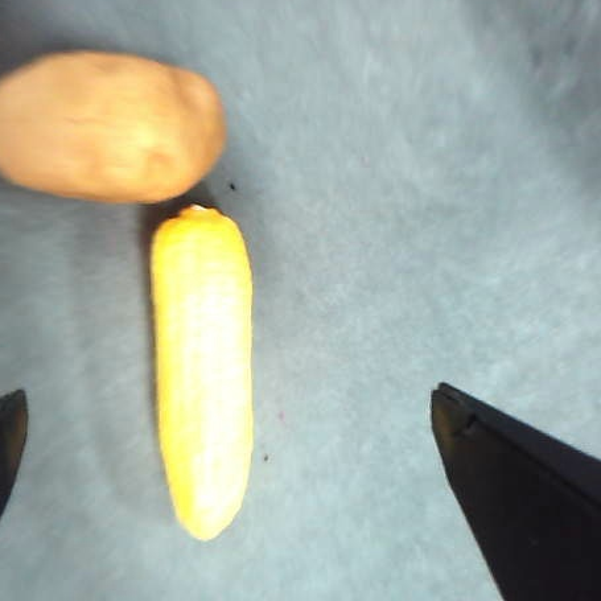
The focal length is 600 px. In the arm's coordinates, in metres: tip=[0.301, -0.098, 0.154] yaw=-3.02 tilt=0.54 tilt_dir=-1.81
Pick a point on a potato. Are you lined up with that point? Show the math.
Potato: pixel (101, 126)
Going straight down, the gripper lands at: (176, 391)
Gap right in the picture ≈ -0.032 m
Gap up in the picture ≈ 0.097 m
Picture right, in the arm's axes = (cos(yaw), sin(yaw)) = (cos(-3.02), sin(-3.02)) = (-0.993, -0.121)
Picture up, in the arm's axes = (-sin(yaw), cos(yaw)) = (0.121, -0.993)
Move = gap right × picture right + gap up × picture up = -0.032 × (-0.993, -0.121) + 0.097 × (0.121, -0.993) = (0.044, -0.092) m
New position = tip + move = (0.301, -0.098) + (0.044, -0.092) = (0.345, -0.190) m
Length of the move = √(0.044² + (-0.092)²) = 0.102 m
Lined up (within 0.02 m)? 0.102 ≥ 0.02, so no
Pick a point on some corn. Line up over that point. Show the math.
Corn: pixel (202, 365)
Going straight down, the gripper lands at: (176, 391)
Gap right in the picture ≈ 0.009 m
Gap up in the picture ≈ 0.010 m
Picture right, in the arm's axes = (cos(yaw), sin(yaw)) = (cos(-3.02), sin(-3.02)) = (-0.993, -0.121)
Picture up, in the arm's axes = (-sin(yaw), cos(yaw)) = (0.121, -0.993)
Move = gap right × picture right + gap up × picture up = 0.009 × (-0.993, -0.121) + 0.010 × (0.121, -0.993) = (-0.008, -0.011) m
New position = tip + move = (0.301, -0.098) + (-0.008, -0.011) = (0.293, -0.109) m
Length of the move = √((-0.008)² + (-0.011)²) = 0.014 m
Already lined up (within 0.02 m)? 0.014 < 0.02, so yes
